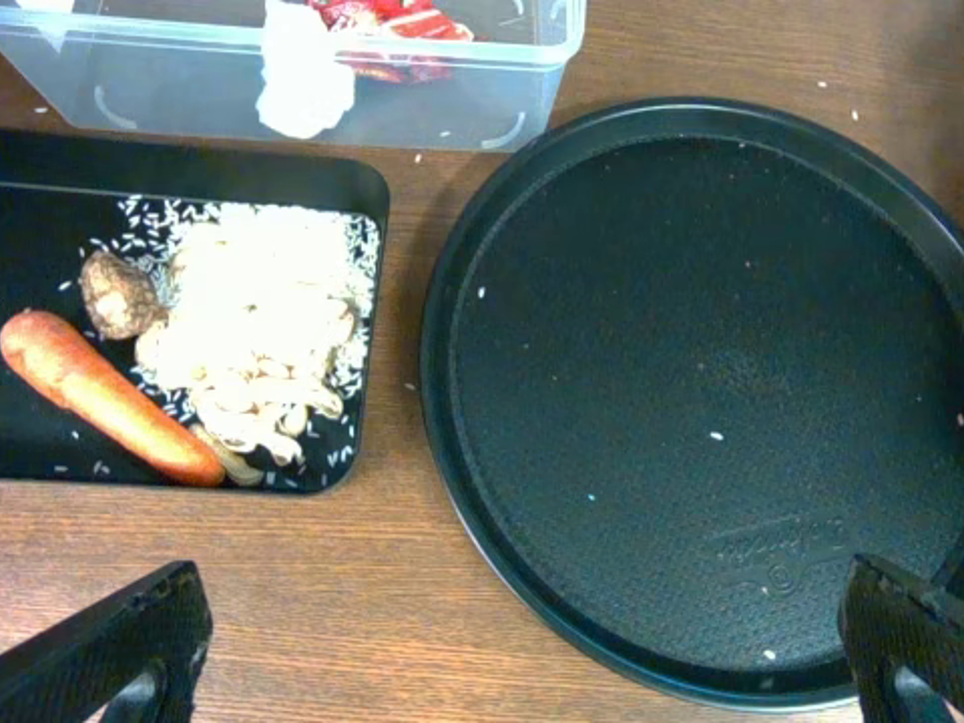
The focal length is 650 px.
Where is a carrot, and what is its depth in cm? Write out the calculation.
Position in the image: (49, 352)
Edge pixels: (11, 320), (197, 485)
Span in pixels = √((197 - 11)² + (485 - 320)²) = 249 px
Actual span ≈ 12.1 cm
Depth = focal length · actual span / span in pixels = 650 · 12.1 / 249 = 31.6 cm
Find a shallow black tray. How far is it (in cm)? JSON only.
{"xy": [732, 390], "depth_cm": 38.3}
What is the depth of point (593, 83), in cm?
45.3
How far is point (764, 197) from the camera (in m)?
0.429
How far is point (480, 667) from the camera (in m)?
0.323
